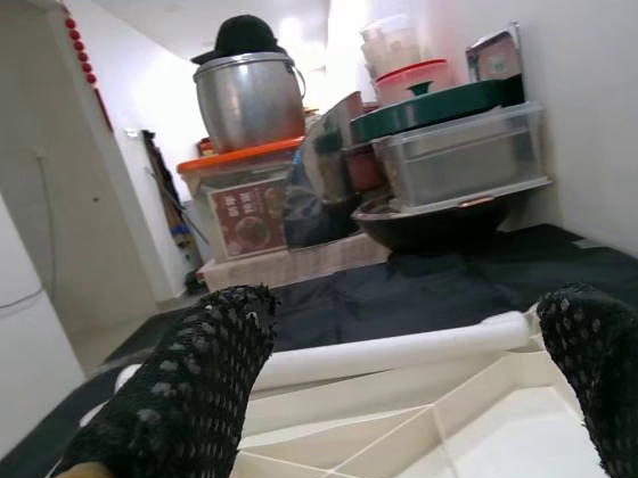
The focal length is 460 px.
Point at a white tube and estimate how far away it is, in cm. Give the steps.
Location: (502, 332)
Edge pixels: (388, 338), (393, 368)
Span in pixels = √((393 − 388)² + (368 − 338)²) = 30 px
Physical span ≈ 2.8 cm
Depth = focal length × physical span / span in pixels = 460 × 2.8 / 30 = 42.9 cm
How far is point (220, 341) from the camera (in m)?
0.078
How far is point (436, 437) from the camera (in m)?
0.354
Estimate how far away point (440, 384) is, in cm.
41.0
